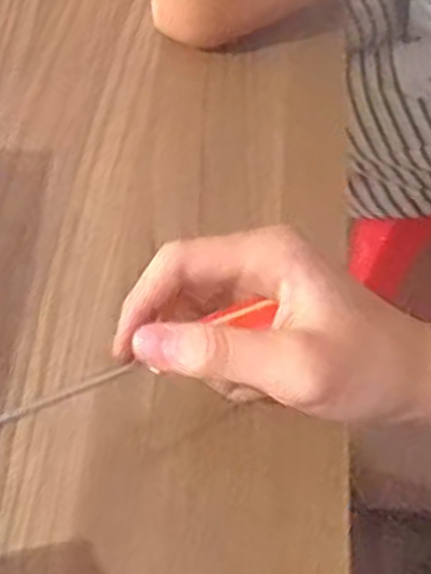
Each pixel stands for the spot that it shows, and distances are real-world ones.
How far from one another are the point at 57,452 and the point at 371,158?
18.80 inches

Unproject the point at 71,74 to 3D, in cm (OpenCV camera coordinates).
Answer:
(-8.4, -12.4, 45.5)

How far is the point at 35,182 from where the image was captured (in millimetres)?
423

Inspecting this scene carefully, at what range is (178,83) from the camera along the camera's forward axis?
44.4 cm

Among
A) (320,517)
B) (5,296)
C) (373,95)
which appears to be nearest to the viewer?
(320,517)

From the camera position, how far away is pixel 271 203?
0.406m

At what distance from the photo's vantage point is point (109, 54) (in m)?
0.460

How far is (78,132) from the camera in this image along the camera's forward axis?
0.437 m

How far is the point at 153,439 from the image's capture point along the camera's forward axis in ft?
1.200

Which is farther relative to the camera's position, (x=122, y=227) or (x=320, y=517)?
(x=122, y=227)

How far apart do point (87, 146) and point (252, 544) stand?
0.214 m

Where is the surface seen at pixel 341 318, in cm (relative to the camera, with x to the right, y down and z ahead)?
(4.6, 1.0, 31.1)

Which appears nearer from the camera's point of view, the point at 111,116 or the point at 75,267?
the point at 75,267

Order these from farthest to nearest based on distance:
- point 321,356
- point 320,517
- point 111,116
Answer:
point 111,116 → point 320,517 → point 321,356

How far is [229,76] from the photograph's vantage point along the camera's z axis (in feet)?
1.465

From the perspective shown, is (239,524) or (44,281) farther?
(44,281)

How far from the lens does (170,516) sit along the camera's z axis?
0.356m

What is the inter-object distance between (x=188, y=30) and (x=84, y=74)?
0.221 ft

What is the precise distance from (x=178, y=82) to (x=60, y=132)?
0.238ft

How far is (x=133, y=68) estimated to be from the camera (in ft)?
1.492

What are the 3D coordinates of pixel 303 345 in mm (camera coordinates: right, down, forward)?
(31, 20, 302)

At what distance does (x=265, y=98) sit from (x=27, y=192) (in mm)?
139

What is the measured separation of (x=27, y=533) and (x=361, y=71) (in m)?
0.520
